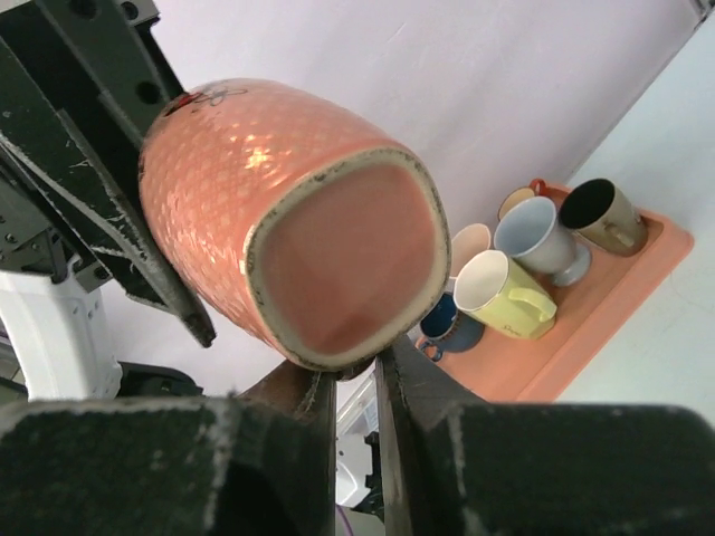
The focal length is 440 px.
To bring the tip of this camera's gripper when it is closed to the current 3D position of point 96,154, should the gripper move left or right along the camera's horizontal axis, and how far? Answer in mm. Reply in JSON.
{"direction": "left", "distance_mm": 84}

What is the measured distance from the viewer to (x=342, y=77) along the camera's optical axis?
1.983ft

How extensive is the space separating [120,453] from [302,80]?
63.1 centimetres

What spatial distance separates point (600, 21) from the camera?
0.635 metres

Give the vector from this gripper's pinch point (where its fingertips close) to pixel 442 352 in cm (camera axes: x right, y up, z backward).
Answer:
(12.4, -10.8, -52.1)

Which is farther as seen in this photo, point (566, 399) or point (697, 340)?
point (566, 399)

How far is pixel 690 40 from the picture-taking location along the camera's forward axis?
607 mm

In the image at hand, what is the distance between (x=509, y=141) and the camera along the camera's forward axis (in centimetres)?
69.4

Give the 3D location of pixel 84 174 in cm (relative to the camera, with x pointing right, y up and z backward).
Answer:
(-8.7, 3.0, -13.5)

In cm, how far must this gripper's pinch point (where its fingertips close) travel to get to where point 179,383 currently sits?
36.1

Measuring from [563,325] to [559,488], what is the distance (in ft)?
1.809

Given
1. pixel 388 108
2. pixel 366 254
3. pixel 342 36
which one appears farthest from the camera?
pixel 388 108

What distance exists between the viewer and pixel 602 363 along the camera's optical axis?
1.581ft

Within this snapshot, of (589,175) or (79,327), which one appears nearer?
(79,327)

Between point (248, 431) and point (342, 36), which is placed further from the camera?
point (342, 36)

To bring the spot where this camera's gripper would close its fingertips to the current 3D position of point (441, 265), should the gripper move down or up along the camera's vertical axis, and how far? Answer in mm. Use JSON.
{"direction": "up", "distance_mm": 18}

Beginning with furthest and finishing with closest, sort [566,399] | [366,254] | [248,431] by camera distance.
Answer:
[566,399] > [366,254] > [248,431]

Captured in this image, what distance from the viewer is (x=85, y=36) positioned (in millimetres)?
142

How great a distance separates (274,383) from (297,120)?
52 millimetres

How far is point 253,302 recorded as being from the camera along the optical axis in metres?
0.076

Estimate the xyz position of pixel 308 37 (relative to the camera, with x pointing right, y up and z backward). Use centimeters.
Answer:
(-7.1, 30.9, -57.3)

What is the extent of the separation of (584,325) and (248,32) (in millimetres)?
544

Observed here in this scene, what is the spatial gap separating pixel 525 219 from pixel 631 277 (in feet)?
0.459

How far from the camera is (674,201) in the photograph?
0.508 metres

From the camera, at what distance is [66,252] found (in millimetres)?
279

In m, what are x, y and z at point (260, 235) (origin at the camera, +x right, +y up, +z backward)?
(-0.017, 0.006, -0.072)

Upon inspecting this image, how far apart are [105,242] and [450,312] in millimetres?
540
